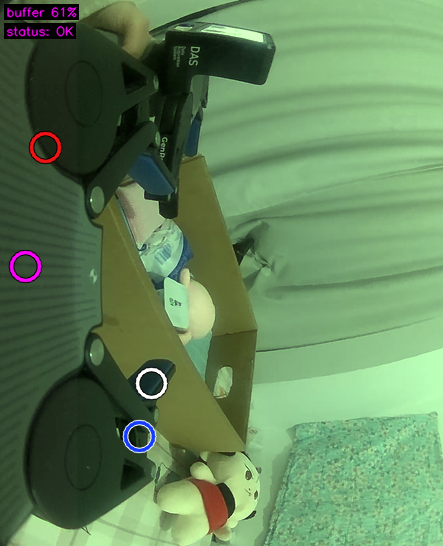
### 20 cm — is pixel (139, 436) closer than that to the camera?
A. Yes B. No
A

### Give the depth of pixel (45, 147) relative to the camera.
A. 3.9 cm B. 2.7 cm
A

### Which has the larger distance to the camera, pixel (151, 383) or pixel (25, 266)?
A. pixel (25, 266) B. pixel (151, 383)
B

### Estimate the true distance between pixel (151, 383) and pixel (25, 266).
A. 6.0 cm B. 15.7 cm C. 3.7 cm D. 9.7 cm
D

